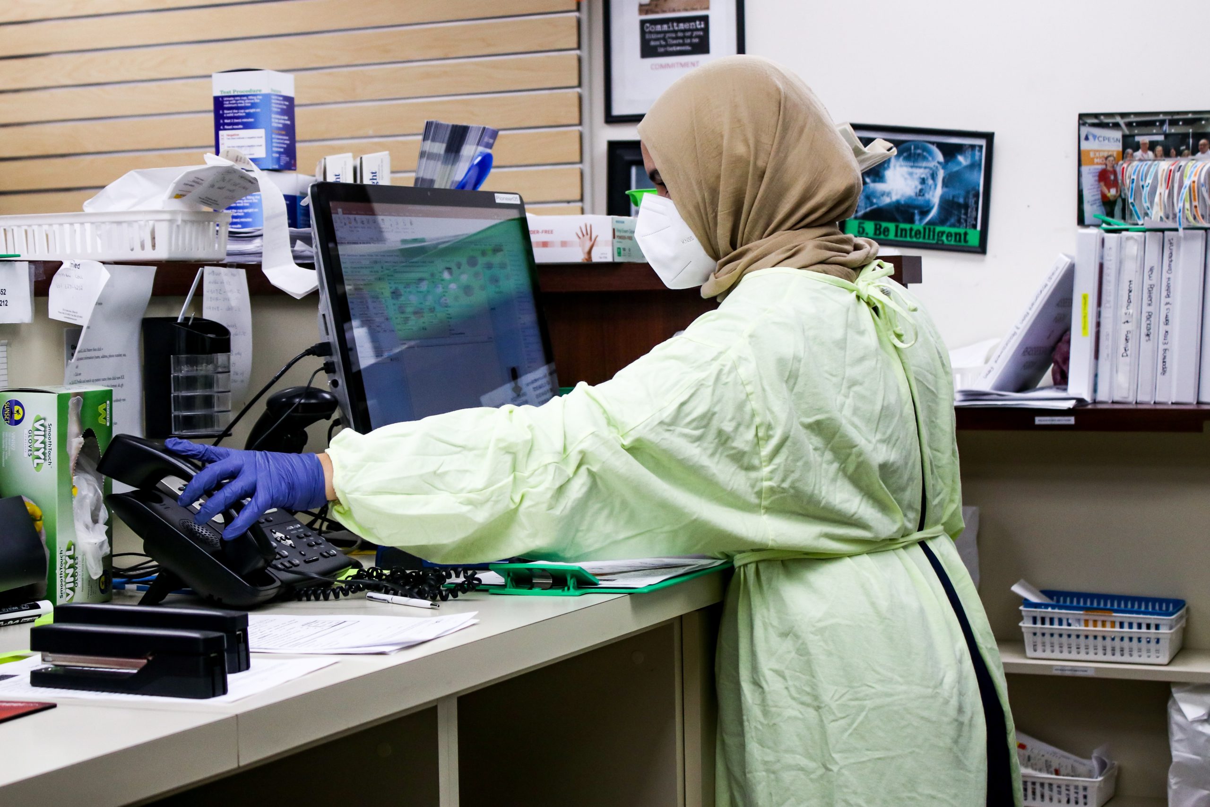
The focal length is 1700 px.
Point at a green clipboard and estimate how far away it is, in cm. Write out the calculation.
Location: (573, 580)
Opposite edges: (488, 589), (730, 568)
Apparent size = sqrt((730 - 488)^2 + (589 - 568)^2) = 243 px
True size: about 24.7 cm
Depth = focal length * true size / apparent size = 1700 * 24.7 / 243 = 172.8 cm
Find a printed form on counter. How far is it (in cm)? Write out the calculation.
Location: (348, 633)
Opposite edges: (248, 635), (478, 621)
Apparent size = sqrt((478 - 248)^2 + (635 - 621)^2) = 230 px
True size: about 20.8 cm
Depth = focal length * true size / apparent size = 1700 * 20.8 / 230 = 153.7 cm
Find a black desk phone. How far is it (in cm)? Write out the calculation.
Location: (204, 543)
Opposite edges: (98, 468), (325, 585)
Apparent size = sqrt((325 - 98)^2 + (585 - 468)^2) = 255 px
True size: about 24.9 cm
Depth = focal length * true size / apparent size = 1700 * 24.9 / 255 = 166.0 cm
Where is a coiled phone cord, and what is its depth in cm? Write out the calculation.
Location: (392, 583)
Opposite edges: (286, 595), (482, 581)
Apparent size = sqrt((482 - 286)^2 + (595 - 581)^2) = 196 px
True size: about 20.1 cm
Depth = focal length * true size / apparent size = 1700 * 20.1 / 196 = 174.3 cm
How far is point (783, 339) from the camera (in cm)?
172.6
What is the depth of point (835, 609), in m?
1.77
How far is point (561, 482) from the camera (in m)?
1.64
